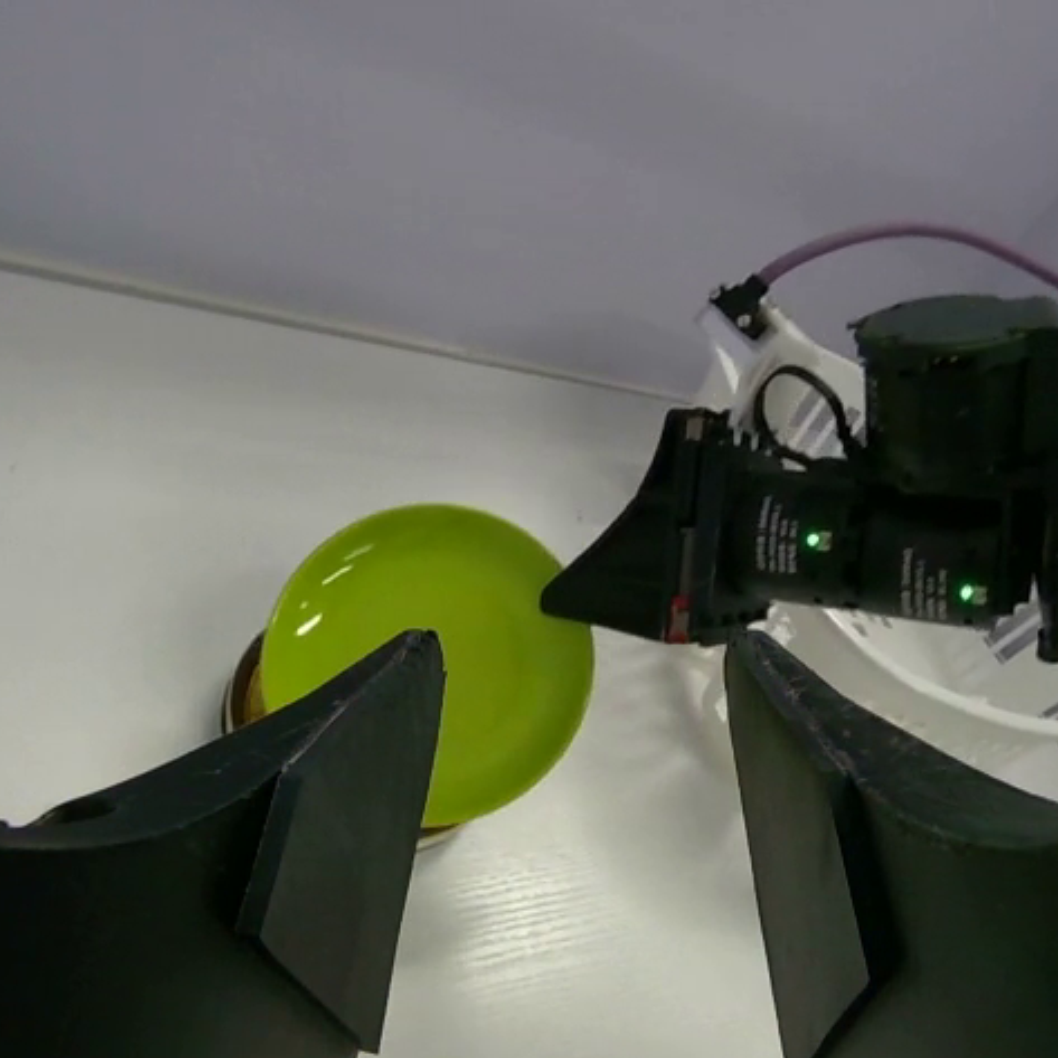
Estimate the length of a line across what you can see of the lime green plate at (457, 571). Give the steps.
Actual size ≈ 14.4 cm
Edge pixels: (310, 555), (567, 746)
Apparent size = √((567 - 310)² + (746 - 555)²) = 320 px
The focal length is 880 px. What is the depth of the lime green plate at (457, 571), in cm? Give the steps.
Depth = focal length × actual size / apparent size = 880 × 14.4 / 320 = 39.6 cm
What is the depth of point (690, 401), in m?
0.954
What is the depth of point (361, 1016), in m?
0.104
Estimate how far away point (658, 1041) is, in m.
0.442
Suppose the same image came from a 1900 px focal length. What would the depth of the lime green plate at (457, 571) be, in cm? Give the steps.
Depth = focal length × actual size / apparent size = 1900 × 14.4 / 320 = 85.5 cm
